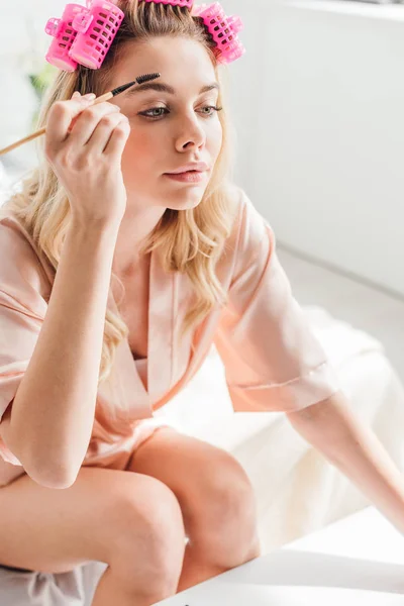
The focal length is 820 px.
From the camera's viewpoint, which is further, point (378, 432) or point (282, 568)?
point (378, 432)

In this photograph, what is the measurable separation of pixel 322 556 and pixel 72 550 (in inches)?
14.2

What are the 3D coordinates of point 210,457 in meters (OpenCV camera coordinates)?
(0.01, 0.22, 1.16)

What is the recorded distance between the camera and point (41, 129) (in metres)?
0.82

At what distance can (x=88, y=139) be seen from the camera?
785 mm

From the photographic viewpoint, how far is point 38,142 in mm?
1078

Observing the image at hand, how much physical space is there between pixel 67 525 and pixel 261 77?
2.22m

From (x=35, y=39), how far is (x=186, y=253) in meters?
1.58

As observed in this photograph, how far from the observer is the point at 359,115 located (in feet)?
8.64

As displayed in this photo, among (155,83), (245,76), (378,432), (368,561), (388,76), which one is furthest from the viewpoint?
(245,76)

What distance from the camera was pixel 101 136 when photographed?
78 cm

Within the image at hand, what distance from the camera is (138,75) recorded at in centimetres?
98

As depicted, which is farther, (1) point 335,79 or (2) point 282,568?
(1) point 335,79

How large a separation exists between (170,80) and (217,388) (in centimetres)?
71

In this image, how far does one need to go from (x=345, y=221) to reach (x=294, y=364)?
167 centimetres

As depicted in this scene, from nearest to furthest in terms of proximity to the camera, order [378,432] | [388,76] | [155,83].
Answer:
[155,83] → [378,432] → [388,76]

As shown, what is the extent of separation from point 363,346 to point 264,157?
151 centimetres

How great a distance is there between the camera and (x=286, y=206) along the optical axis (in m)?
3.00

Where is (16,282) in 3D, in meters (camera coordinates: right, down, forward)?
(-0.23, -0.03, 1.00)

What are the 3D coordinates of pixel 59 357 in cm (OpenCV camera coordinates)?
(-14, 5, 83)

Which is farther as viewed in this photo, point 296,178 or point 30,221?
point 296,178

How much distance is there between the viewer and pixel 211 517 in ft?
3.65

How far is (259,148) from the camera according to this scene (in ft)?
9.93
